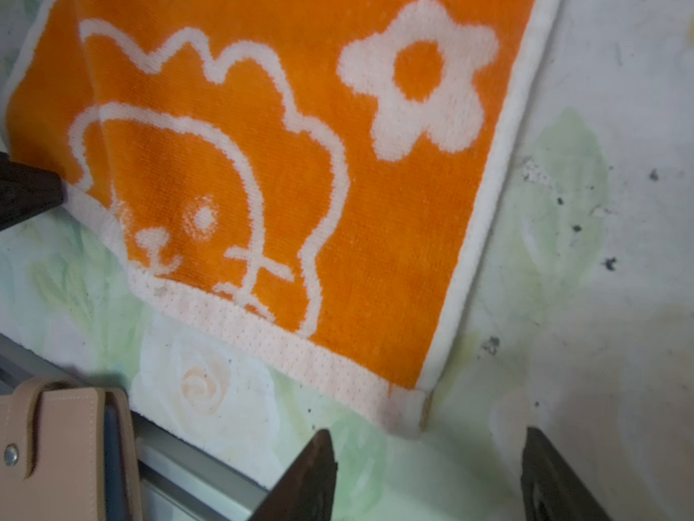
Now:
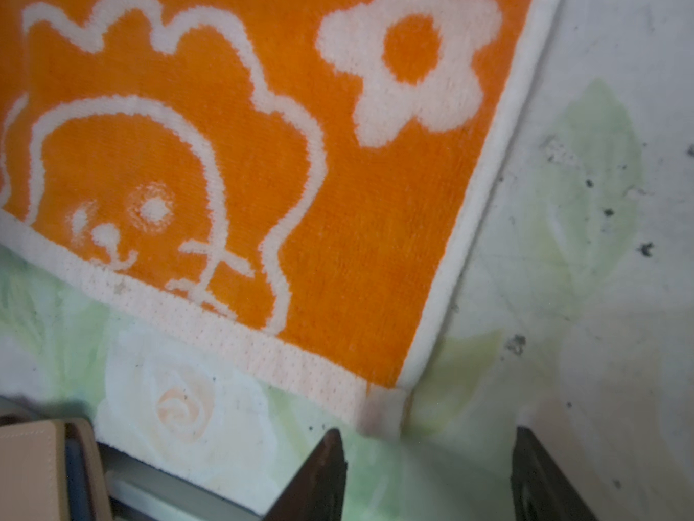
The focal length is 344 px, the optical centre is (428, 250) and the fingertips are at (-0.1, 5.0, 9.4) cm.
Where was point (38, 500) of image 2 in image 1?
[80, 456]
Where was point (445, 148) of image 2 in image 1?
[453, 162]
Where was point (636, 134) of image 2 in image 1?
[603, 158]
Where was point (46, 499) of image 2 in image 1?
[86, 455]
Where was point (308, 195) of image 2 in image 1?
[335, 206]
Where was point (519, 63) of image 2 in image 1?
[515, 84]
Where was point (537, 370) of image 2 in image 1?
[509, 370]
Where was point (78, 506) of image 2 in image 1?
[112, 465]
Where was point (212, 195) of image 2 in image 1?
[253, 206]
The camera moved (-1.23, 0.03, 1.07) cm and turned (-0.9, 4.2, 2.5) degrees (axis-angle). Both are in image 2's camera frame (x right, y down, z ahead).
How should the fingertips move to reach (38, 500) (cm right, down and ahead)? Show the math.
In image 1: (80, 456)
Lens distortion: small
With the camera's turn undone = (80, 456) rotated by (0.9, -4.2, -2.5) degrees = (39, 482)
Parallax in y = 482 - 500 = -18 px
Pixels from centre = 482 - 250 = 232 px
Depth = (focal length * move down - pixels from centre * move ahead) / parallax = (344 * 0.03 - 232 * 1.07) / (-18) = (10.32 - 248.24) / (-18) = -237.92 / (-18) = 13.2 cm
Right of the camera: about -15.1 cm
Down from the camera: about 9.0 cm
Offset = (right, down, depth) - fingertips = (-15.1, 9.0, 13.2) - (-0.1, 5.0, 9.4) = (-15.0, 4.0, 3.8) cm
Between the fingers? no
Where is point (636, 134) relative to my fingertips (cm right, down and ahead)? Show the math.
In image 1: (603, 158)
Lens distortion: small
With the camera's turn undone = (603, 158) rotated by (0.9, -4.2, -2.5) degrees = (569, 149)
Parallax in x = 569 - 636 = -67 px
Pixels from centre = 569 - 428 = 141 px
Depth = (focal length * move right - pixels from centre * move ahead) / parallax = (344 * (-1.23) - 141 * 1.07) / (-67) = (-423.12 - 150.87) / (-67) = -573.99 / (-67) = 8.6 cm
Right of the camera: about 5.2 cm
Down from the camera: about -2.7 cm
Offset = (right, down, depth) - fingertips = (5.2, -2.7, 8.6) - (-0.1, 5.0, 9.4) = (5.3, -7.7, -0.8) cm
Between the fingers? no
